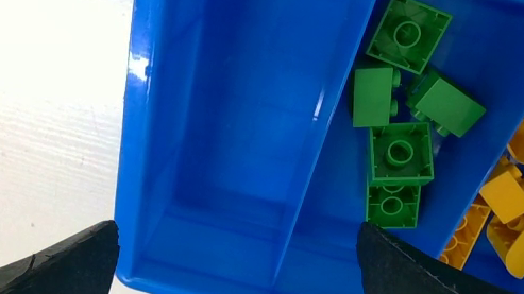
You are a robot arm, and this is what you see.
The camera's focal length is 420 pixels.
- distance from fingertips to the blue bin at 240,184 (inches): 5.6
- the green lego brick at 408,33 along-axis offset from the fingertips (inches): 4.5
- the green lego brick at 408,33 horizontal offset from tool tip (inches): 3.4 to the right
